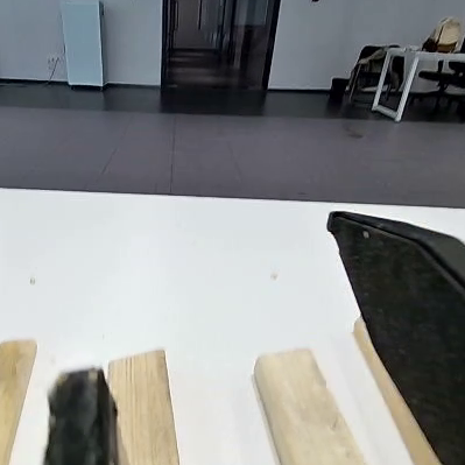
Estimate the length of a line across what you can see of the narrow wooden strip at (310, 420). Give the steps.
Actual size ≈ 4.1 cm
Edges: (273, 438), (337, 409)
Apparent size = √((337 - 273)² + (438 - 409)²) = 70 px
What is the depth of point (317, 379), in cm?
22.1
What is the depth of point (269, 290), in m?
0.323
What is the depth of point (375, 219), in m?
0.082
